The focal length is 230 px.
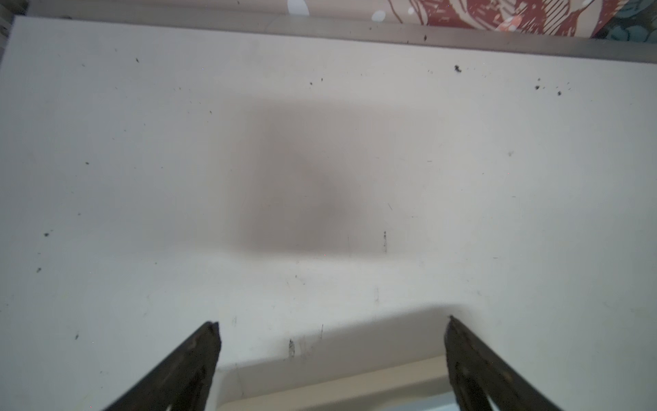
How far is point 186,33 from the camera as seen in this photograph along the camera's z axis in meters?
0.18

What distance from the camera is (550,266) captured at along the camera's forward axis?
162 mm

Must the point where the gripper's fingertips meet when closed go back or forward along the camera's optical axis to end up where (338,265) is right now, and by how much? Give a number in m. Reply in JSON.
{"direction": "forward", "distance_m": 0.062}

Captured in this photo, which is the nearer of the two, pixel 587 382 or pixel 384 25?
pixel 587 382

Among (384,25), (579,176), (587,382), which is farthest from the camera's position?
(384,25)

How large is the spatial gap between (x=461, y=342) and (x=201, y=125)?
195 millimetres

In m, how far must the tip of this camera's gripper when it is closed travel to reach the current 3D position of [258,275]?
0.08

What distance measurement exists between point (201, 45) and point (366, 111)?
14.0cm

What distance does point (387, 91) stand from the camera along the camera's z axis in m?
0.18

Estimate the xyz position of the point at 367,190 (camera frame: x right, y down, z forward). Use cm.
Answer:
(2.9, -0.7, 16.7)

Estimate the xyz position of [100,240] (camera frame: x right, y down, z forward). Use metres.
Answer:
(-0.153, 0.025, 0.155)

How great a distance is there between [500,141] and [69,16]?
35.7 cm

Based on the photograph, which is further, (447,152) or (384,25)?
(384,25)

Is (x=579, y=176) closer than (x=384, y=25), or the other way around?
(x=579, y=176)

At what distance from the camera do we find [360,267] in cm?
15.8

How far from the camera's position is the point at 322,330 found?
5.92 inches

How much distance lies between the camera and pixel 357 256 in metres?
0.16

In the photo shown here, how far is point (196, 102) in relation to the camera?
6.88 inches

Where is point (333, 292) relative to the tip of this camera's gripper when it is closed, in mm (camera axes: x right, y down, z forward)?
(4, 7, 59)

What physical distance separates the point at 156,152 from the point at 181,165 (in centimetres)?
2.1

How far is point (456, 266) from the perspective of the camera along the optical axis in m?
0.16

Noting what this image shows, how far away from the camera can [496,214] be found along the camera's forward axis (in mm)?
167

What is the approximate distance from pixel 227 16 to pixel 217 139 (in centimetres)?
11.7

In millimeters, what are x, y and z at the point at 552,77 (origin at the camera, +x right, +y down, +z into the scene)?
(184, -95, 188)

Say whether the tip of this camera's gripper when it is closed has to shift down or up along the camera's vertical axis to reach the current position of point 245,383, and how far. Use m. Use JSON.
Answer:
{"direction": "down", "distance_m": 0.056}

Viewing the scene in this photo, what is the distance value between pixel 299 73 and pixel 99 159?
0.16 m

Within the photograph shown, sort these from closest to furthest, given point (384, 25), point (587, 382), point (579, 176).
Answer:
point (587, 382), point (579, 176), point (384, 25)
